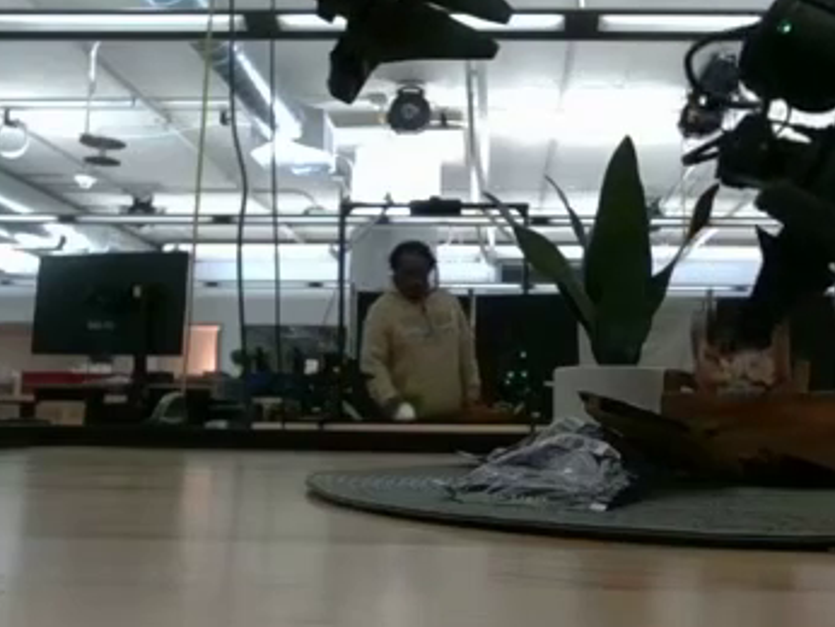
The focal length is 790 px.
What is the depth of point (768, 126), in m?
0.50
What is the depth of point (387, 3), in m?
0.49
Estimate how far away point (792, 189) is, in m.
0.44
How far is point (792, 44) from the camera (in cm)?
50.9
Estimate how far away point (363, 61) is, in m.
0.52
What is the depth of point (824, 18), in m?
0.51
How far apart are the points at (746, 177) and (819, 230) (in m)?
0.10
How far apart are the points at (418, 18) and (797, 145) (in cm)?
25.4
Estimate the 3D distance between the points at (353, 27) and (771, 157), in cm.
27.2
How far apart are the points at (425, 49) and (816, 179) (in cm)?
25.8
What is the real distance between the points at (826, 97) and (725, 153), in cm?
8.9
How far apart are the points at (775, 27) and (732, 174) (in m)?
0.10
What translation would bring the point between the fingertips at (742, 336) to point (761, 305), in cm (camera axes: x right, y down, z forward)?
0.8, -2.1, -1.6
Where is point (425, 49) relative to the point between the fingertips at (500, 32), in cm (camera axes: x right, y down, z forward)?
-4.5, 0.8, 0.5
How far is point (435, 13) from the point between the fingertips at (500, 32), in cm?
4.7
